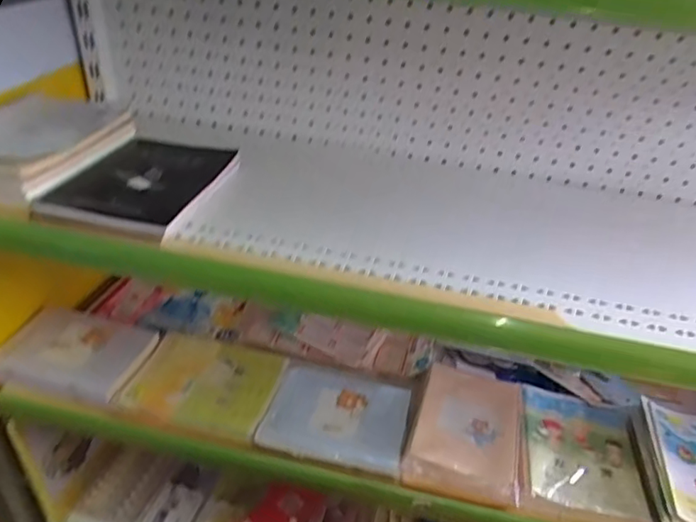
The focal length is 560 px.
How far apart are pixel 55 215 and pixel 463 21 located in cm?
50.3

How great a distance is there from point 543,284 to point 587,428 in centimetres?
21.4

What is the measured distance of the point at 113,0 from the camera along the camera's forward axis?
2.583 feet

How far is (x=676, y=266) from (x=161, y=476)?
888 mm

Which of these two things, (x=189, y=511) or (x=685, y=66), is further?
(x=189, y=511)

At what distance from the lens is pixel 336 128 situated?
809 mm

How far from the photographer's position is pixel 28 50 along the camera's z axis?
82.4cm

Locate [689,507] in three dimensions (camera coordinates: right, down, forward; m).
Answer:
(0.387, 0.280, 0.613)

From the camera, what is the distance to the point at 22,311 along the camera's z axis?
840 mm

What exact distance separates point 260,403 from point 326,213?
1.044 feet

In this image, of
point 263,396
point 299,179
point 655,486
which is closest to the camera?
point 655,486

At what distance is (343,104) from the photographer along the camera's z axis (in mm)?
791

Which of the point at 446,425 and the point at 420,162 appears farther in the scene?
the point at 420,162

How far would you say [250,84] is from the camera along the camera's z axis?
808 mm

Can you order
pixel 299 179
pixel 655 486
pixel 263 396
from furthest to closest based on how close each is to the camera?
pixel 299 179 > pixel 263 396 > pixel 655 486

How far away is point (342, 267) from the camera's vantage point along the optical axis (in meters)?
0.548

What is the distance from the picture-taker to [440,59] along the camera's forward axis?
0.726 metres

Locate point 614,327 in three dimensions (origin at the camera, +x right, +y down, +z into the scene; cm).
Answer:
(24.3, 6.1, 50.2)

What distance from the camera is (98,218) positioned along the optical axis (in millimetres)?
562

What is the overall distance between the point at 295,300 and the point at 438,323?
0.134 m

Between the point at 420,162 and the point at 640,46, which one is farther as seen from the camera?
the point at 420,162

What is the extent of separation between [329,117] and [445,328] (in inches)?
16.33

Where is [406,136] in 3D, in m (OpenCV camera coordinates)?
(0.083, -0.174, 0.789)
